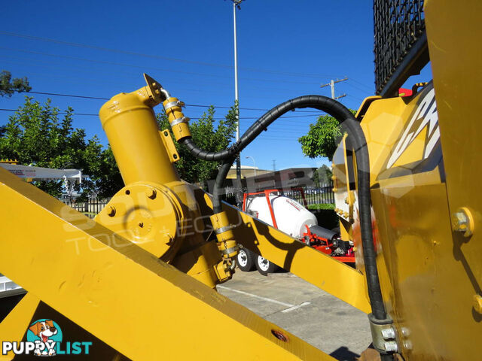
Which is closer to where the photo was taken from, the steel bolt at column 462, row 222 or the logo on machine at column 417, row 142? The steel bolt, it seems.
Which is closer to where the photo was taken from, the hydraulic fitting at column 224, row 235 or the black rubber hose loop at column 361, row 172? The black rubber hose loop, it seems.
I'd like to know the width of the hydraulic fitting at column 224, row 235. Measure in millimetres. Just about 55 mm.
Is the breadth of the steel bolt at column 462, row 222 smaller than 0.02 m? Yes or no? no
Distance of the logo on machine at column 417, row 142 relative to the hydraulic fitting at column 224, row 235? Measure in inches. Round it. It comes to 26 in.
